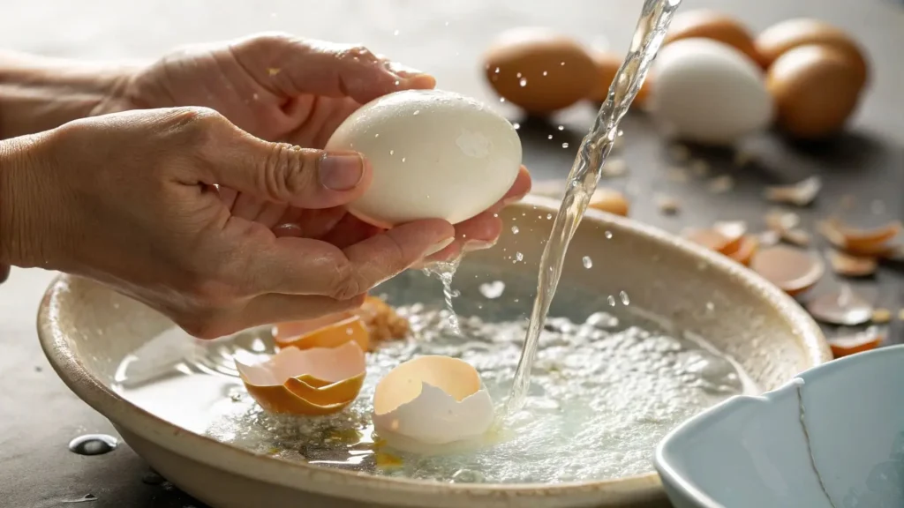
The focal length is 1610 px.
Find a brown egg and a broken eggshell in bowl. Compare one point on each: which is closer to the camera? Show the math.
Brown egg: pixel (538, 70), depth ~ 86.8 cm
Broken eggshell in bowl: pixel (306, 378), depth ~ 52.0 cm
Compare the depths: 52.0 < 86.8
Closer to the camera: broken eggshell in bowl
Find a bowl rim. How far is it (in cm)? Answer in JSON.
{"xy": [373, 481], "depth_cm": 42.8}
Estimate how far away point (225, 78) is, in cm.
59.3
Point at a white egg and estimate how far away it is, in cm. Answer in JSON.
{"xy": [430, 155], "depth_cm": 49.7}
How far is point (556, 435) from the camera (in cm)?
51.6
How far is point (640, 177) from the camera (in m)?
0.818
